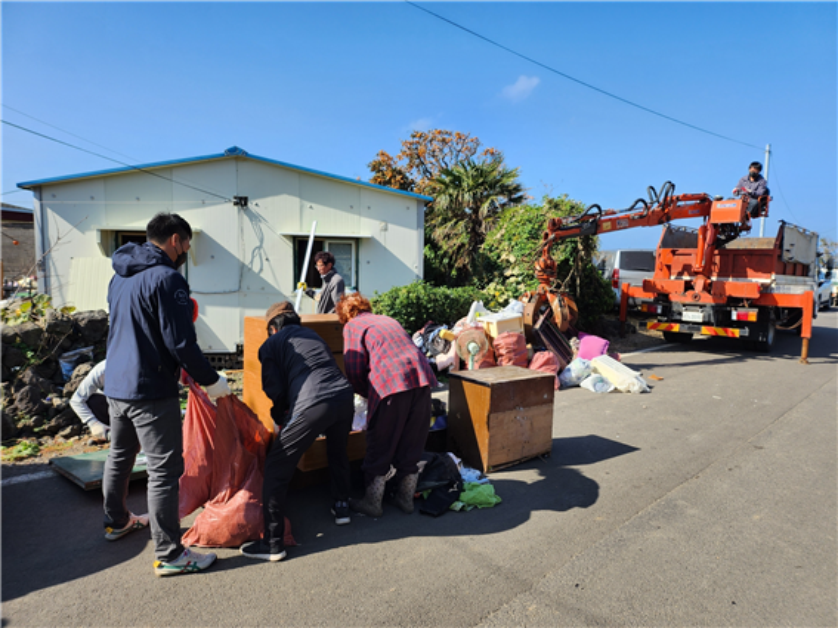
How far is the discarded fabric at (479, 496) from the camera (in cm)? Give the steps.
Opposite edges: (452, 504), (501, 501)
Physical span ≈ 35.6 cm
Span in the image = sqrt((501 - 452)^2 + (504 - 501)^2) = 49 px
Focal length ≈ 510 px
Distance from the camera = focal length * physical span / span in the image = 510 * 35.6 / 49 = 370.5 cm
